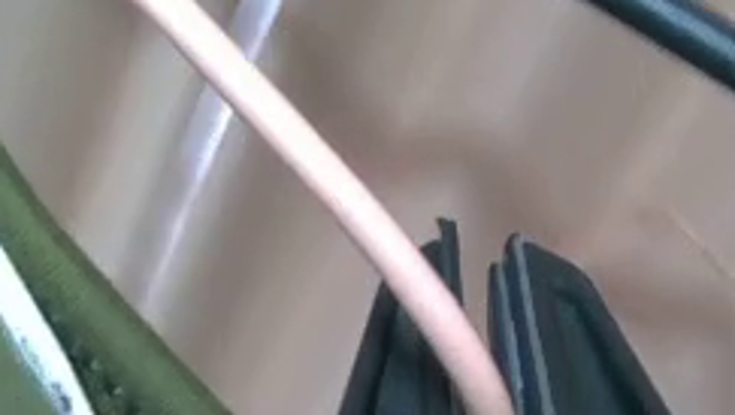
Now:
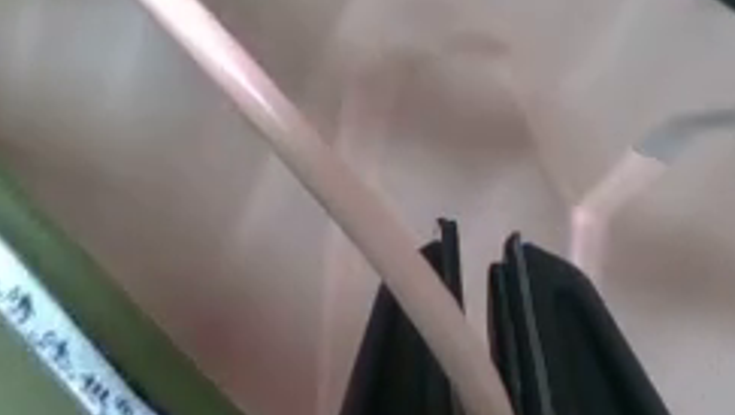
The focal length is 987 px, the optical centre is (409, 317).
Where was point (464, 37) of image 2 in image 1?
[669, 239]
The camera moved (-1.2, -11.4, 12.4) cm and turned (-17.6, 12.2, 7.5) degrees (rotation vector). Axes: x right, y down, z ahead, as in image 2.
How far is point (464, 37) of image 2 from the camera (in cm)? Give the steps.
Match in image 1: (669, 239)
Lens distortion: small
With the camera's turn undone = (669, 239) rotated by (17.6, -12.2, -7.5) degrees = (430, -98)
Shift in y = -98 − 37 = -135 px
Pixels from centre = -98 − 317 = -415 px
Depth = (focal length × move down − pixels from centre × move ahead) ÷ shift = (987 × (-11.4) − (-415) × 12.4) ÷ (-135) = (-11251.8 − (-5146)) ÷ (-135) = -6105.8 ÷ (-135) = 45.2 cm
